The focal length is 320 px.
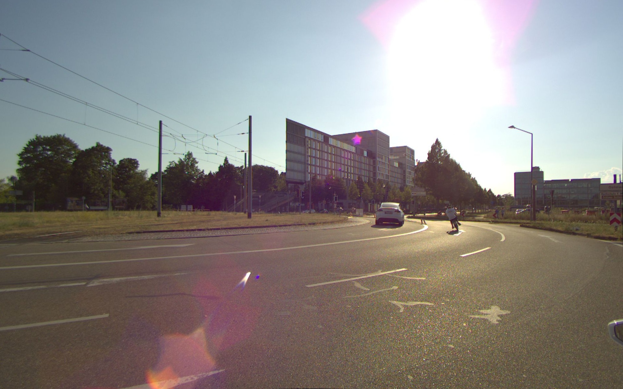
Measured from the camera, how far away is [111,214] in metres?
25.0

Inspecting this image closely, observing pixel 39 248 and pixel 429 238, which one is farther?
pixel 429 238

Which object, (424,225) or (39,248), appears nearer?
(39,248)

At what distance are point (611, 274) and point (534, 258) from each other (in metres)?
1.94

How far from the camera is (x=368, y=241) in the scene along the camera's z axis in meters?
11.9

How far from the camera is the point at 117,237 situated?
462 inches

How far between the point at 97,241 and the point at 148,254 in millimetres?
3870

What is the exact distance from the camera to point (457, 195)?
7239 centimetres

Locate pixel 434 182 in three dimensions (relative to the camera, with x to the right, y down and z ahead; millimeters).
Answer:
(22923, -2550, 60852)

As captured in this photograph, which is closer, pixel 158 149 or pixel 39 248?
pixel 39 248

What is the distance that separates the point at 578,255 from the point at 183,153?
240 ft

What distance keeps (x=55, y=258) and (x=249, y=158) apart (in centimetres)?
2081

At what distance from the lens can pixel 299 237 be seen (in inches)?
497

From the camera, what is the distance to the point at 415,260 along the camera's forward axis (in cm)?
822

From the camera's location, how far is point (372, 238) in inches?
500

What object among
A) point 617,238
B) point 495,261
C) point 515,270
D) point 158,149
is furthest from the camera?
point 158,149

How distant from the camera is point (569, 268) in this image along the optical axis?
7.50 meters

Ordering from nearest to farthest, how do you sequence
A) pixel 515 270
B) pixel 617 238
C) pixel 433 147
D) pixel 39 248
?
pixel 515 270, pixel 39 248, pixel 617 238, pixel 433 147

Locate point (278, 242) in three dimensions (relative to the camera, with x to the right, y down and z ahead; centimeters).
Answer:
(-120, 152, 1091)

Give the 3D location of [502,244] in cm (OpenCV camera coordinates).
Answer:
(688, 169, 1165)

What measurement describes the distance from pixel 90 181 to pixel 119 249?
76147mm

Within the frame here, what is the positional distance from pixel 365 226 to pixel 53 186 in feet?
286

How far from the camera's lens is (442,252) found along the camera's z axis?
9.54 metres
